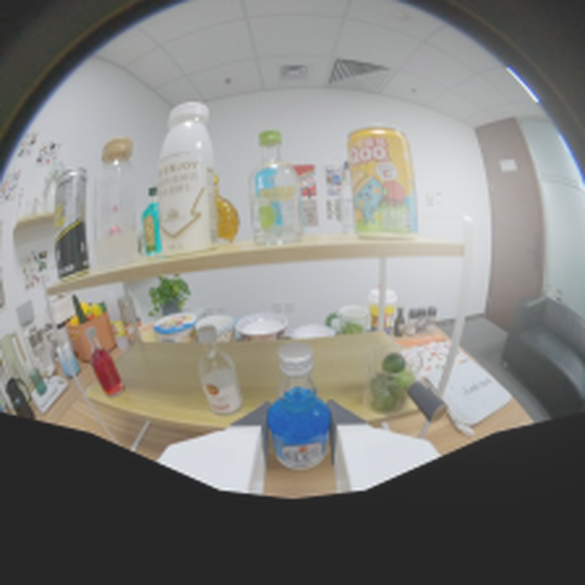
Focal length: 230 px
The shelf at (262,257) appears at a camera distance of 14.9 cm.
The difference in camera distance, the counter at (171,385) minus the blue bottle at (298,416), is 16.0 cm.
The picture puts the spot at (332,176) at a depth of 180.4 cm.
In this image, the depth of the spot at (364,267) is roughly 204.5 cm.
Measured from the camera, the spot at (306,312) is 216.2 cm away.
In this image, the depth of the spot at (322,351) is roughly 33.8 cm.
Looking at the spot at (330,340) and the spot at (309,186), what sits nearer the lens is the spot at (330,340).
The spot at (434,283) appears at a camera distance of 210.1 cm.
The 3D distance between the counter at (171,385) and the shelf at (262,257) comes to 23.9 cm.
